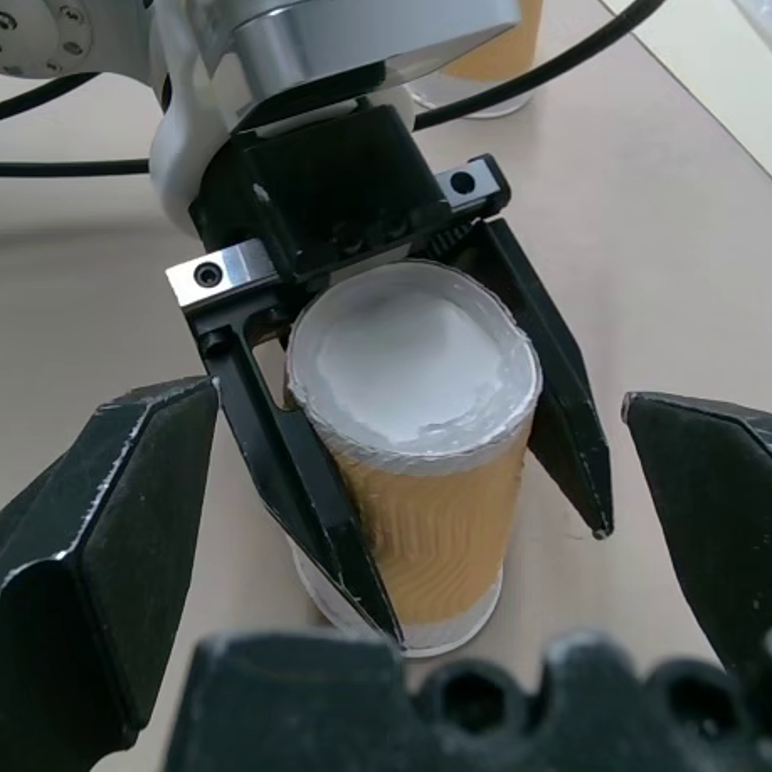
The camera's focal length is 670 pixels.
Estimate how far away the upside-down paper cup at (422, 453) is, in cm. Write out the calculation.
True size ≈ 4.0 cm
Edge pixels: (349, 486), (535, 405)
Size in the image = √((535 − 349)² + (486 − 405)²) = 203 px
Distance = focal length × true size / size in the image = 670 × 4.0 / 203 = 13.2 cm
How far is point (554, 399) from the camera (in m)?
0.150
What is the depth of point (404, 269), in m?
0.147
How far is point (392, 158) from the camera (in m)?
0.141
